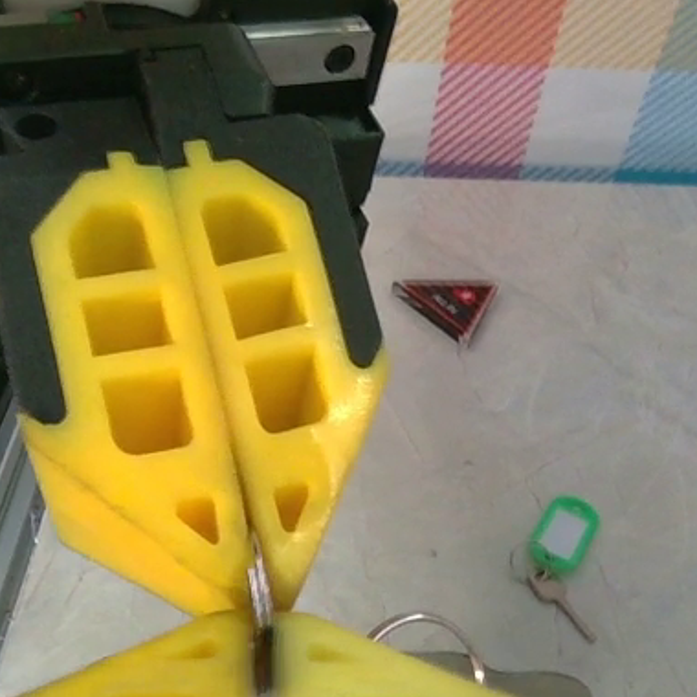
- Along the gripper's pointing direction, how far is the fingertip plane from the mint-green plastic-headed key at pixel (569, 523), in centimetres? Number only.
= 19.4
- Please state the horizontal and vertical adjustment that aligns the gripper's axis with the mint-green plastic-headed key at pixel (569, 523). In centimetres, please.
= right: 14.0, down: 12.8
